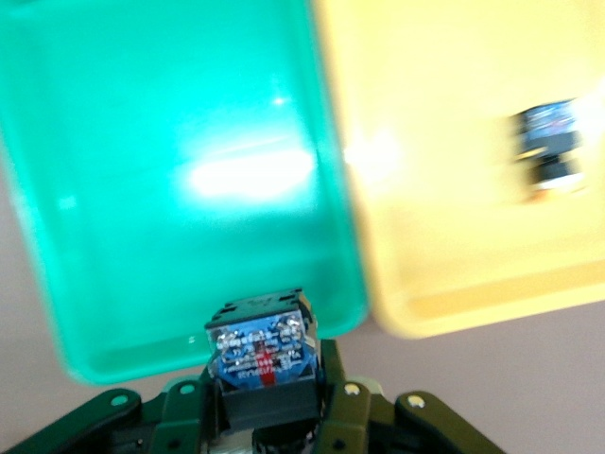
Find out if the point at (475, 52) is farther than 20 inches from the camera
Nope
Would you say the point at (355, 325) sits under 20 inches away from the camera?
Yep
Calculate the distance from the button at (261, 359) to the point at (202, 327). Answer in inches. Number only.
8.3
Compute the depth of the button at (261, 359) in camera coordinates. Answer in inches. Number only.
5.0
